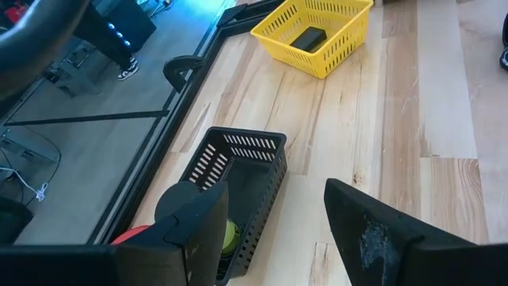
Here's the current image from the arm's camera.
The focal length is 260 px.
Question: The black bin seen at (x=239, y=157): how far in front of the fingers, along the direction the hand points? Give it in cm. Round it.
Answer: 22 centimeters

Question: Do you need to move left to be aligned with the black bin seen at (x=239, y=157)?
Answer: yes

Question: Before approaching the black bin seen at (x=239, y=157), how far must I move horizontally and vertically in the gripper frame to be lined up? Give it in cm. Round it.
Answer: 3 centimeters to the left / 8 centimeters down

